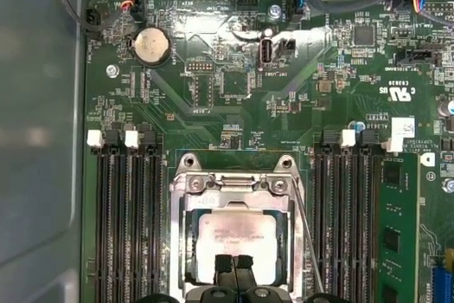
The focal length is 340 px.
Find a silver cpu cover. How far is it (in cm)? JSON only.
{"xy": [233, 213], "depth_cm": 19.0}
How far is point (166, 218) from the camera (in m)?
0.197
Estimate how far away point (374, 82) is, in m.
0.196
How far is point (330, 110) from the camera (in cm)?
19.7
